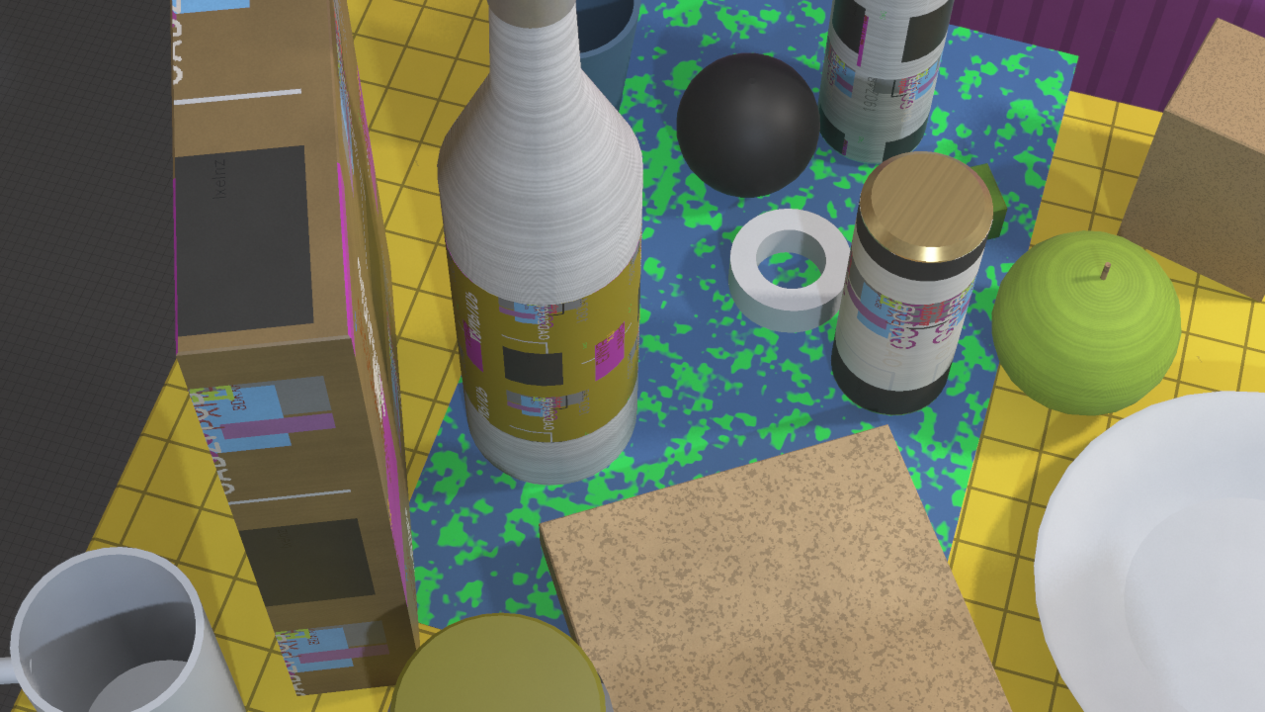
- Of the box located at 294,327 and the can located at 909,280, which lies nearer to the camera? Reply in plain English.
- The box, it seems.
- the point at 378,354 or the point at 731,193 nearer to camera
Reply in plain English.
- The point at 378,354 is closer to the camera.
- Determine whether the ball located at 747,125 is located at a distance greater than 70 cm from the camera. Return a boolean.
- True
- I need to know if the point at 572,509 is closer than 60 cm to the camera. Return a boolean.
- False
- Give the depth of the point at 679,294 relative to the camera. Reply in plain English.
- 96.2 cm.
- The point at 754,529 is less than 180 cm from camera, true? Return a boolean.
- True
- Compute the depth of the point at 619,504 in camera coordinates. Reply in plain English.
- I'd say 88.5 cm.
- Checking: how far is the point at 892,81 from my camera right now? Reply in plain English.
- 94.0 cm or so.
